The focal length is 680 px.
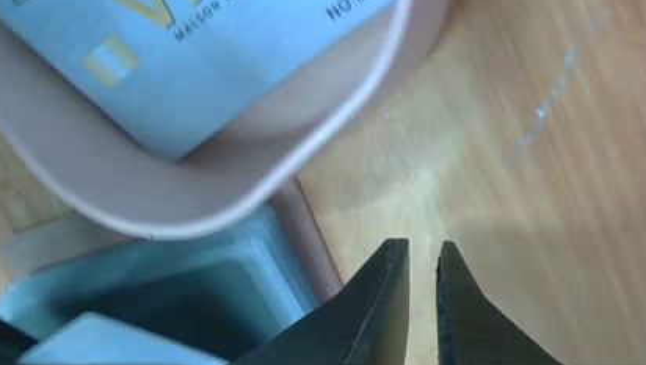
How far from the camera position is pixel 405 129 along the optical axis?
16.4 cm

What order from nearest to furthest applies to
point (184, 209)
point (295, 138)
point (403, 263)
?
point (403, 263) → point (184, 209) → point (295, 138)

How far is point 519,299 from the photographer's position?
16.5 centimetres

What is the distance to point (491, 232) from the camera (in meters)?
0.16

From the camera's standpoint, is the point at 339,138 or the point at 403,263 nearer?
the point at 403,263

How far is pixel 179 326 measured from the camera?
19.3 cm

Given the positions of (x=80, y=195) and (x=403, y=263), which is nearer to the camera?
(x=403, y=263)

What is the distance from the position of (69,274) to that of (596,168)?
0.500 feet

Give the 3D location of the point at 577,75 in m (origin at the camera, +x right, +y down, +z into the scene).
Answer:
(0.057, -0.024, 0.143)

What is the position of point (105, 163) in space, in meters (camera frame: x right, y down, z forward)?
(-0.048, -0.004, 0.164)

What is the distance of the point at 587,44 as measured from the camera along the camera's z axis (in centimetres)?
14.0

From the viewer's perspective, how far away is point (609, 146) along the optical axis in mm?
145

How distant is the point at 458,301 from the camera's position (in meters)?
0.10

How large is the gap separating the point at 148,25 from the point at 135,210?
4.0 centimetres

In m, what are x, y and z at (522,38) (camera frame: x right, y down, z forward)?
(0.045, -0.032, 0.146)

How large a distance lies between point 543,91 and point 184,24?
81 mm

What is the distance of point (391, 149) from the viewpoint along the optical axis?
0.549ft

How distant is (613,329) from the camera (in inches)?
6.19

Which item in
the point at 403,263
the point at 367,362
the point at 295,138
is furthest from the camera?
the point at 295,138

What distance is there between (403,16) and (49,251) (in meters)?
0.15

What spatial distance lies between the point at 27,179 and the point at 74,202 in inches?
2.94

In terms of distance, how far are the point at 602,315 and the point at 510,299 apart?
0.076ft

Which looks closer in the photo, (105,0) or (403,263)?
(403,263)
